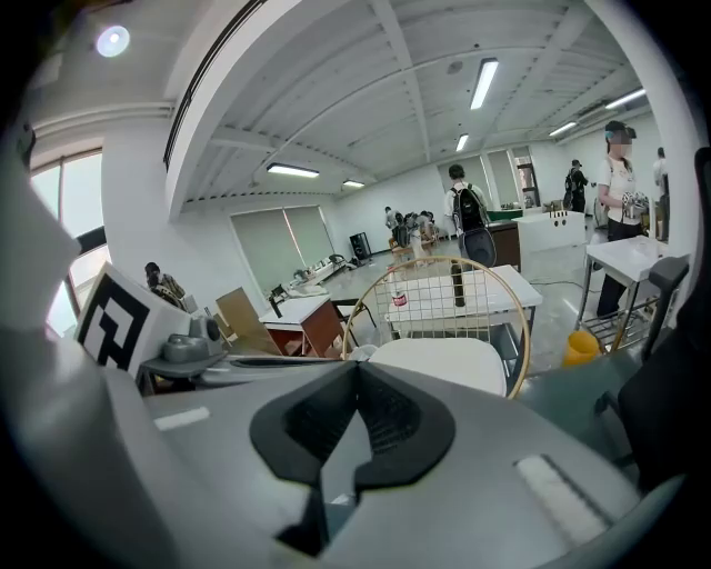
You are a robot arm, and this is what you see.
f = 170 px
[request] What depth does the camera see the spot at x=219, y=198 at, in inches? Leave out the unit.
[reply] 105.4
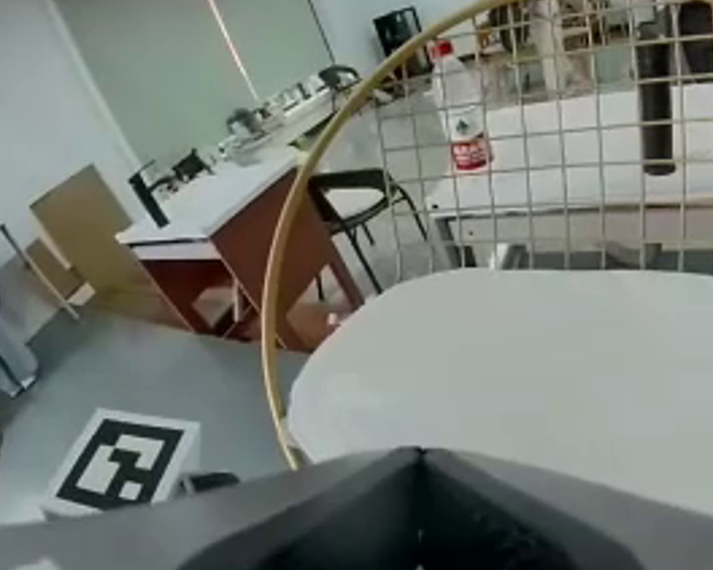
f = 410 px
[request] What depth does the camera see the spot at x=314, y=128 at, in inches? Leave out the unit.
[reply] 195.2
